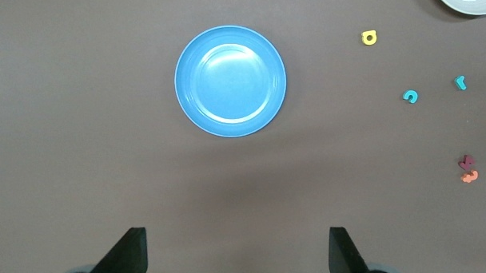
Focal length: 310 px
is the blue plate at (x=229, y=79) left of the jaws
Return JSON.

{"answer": true}

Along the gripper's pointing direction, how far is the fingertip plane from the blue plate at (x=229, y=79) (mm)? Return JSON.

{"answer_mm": 408}

